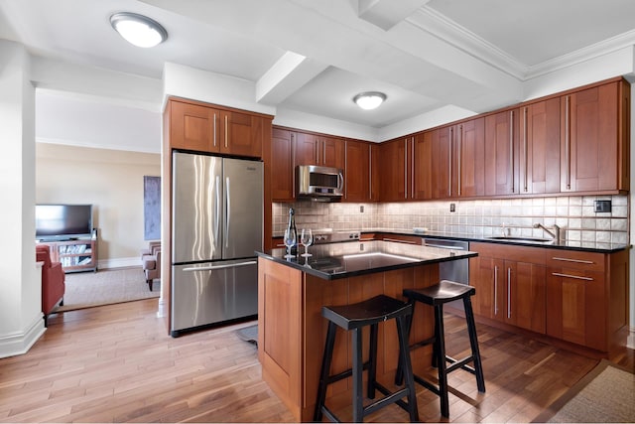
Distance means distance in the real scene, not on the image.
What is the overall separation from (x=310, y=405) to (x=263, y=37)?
7.54 feet

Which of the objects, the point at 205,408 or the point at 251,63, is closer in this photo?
the point at 205,408

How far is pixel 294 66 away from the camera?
258cm

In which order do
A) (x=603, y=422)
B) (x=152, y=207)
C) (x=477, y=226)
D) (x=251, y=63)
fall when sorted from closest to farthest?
(x=603, y=422), (x=251, y=63), (x=477, y=226), (x=152, y=207)

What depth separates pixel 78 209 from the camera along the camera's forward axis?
6.24 m

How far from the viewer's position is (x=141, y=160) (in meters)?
6.80

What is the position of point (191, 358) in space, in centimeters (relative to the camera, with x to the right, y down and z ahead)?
(-104, 122, 245)

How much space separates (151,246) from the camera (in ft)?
18.9

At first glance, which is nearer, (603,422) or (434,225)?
(603,422)

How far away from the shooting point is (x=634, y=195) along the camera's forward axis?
265 cm

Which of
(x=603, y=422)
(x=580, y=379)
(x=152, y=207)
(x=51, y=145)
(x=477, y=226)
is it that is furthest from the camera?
(x=152, y=207)

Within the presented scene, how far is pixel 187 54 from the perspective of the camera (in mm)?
2732

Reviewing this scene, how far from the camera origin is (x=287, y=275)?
1804mm

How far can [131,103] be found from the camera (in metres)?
3.26

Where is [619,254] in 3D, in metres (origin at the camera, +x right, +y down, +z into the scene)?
(2.60, 0.37, 2.54)

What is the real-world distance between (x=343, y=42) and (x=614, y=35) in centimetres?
232

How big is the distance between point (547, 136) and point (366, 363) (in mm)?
2849

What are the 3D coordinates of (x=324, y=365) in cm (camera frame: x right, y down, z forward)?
(4, 86, 165)

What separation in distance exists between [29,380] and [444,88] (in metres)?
4.08

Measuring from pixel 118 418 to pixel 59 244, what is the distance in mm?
5968

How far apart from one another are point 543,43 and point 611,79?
69 cm

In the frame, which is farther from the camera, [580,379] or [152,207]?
[152,207]

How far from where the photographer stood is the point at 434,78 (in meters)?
2.56
